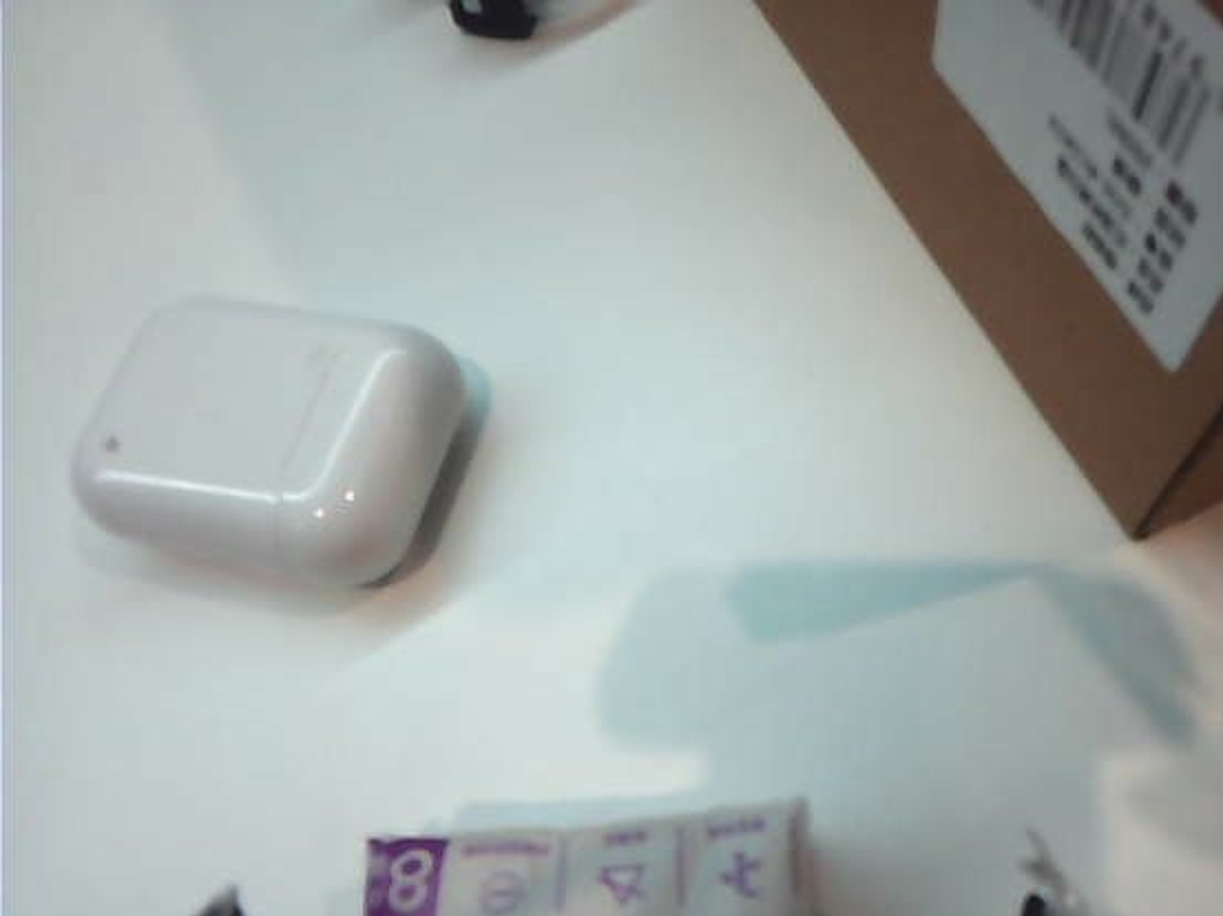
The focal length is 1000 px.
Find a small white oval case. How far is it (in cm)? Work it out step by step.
Position in the image: (268, 443)
Endpoints: (99, 400), (442, 476)
Size in pixels = √((442 - 99)² + (476 - 400)²) = 351 px
Real size ≈ 5.2 cm
Depth = focal length · real size / size in pixels = 1000 · 5.2 / 351 = 14.8 cm
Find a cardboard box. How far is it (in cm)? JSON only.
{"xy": [1106, 200], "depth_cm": 11.7}
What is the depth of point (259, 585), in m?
0.16
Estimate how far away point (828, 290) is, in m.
0.17
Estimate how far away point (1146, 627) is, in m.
0.14
